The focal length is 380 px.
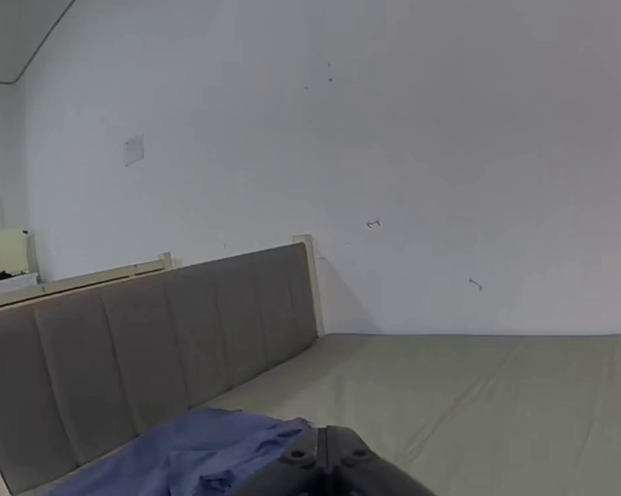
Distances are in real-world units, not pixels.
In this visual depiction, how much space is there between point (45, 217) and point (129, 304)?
3.119 m

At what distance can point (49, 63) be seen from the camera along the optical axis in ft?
9.258

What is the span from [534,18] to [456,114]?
414 mm

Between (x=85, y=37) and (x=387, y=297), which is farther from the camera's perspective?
(x=85, y=37)

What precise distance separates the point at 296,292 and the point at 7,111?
14.391 feet

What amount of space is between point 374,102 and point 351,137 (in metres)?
0.149

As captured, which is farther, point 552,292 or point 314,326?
point 314,326

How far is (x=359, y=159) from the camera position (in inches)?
50.76

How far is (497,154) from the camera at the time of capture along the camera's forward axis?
1.035 meters

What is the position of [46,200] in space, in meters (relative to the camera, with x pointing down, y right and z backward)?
(-0.481, -2.451, -2.984)

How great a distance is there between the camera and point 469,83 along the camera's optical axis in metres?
1.047

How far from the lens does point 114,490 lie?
1.674 ft

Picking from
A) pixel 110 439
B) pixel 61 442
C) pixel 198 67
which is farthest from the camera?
pixel 198 67

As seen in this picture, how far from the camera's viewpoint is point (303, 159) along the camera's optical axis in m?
1.414

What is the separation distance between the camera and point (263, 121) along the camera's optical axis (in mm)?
1492

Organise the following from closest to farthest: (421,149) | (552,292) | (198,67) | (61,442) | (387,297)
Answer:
(61,442) < (552,292) < (421,149) < (387,297) < (198,67)

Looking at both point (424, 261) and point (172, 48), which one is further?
point (172, 48)

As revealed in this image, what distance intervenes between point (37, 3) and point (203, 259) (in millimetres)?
3442

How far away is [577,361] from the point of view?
2.523ft

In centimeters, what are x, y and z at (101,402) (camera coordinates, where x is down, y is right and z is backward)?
(32.0, -45.0, -68.7)

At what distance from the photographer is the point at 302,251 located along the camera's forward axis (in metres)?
1.368

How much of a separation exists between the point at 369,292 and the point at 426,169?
0.470 metres

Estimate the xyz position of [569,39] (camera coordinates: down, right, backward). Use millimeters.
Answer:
(-638, 756, -850)
